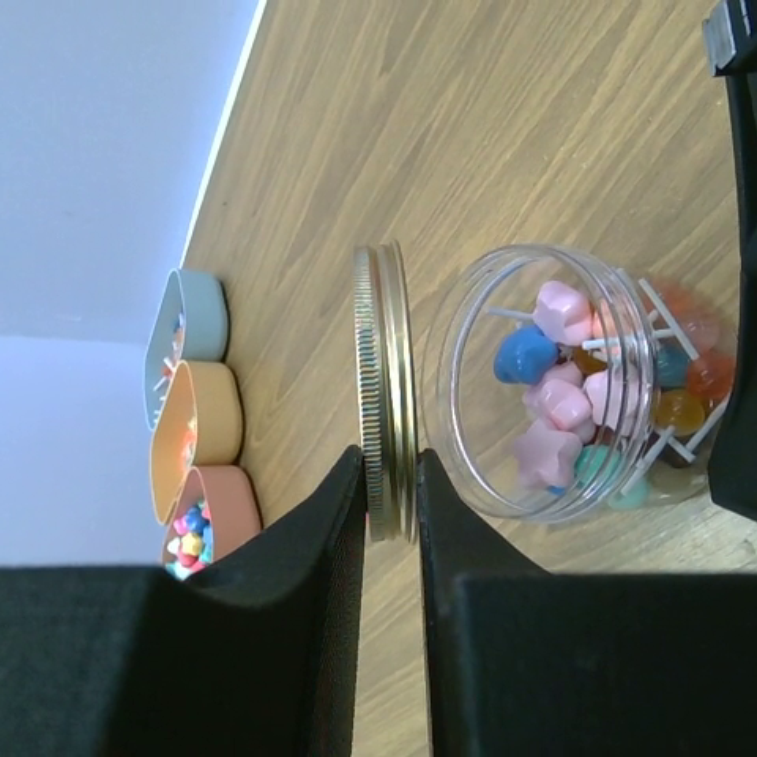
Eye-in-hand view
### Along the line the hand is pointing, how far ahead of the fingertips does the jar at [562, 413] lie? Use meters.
Counting only the direction the gripper points, the jar at [562, 413] is ahead of the jaw tips by 0.037 m.

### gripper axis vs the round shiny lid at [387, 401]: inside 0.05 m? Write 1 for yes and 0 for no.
1

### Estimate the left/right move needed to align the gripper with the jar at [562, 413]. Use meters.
Relative to the jaws, the side-to-side position of the jar at [562, 413] is 0.052 m to the right.

